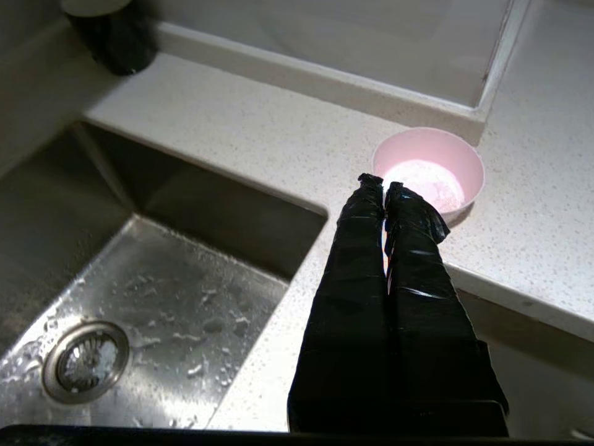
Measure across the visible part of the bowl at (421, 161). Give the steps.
True span ≈ 12.2 cm
Endpoints: (384, 140), (478, 195)
Span in the image = √((478 − 384)² + (195 − 140)²) = 109 px
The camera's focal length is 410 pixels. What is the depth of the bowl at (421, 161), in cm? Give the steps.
Depth = focal length × true span / span in the image = 410 × 12.2 / 109 = 45.9 cm
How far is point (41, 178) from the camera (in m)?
0.536
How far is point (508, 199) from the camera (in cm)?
48.0
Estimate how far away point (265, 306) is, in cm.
60.6
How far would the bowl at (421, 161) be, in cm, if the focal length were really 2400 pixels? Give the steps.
Depth = focal length × true span / span in the image = 2400 × 12.2 / 109 = 268.6 cm
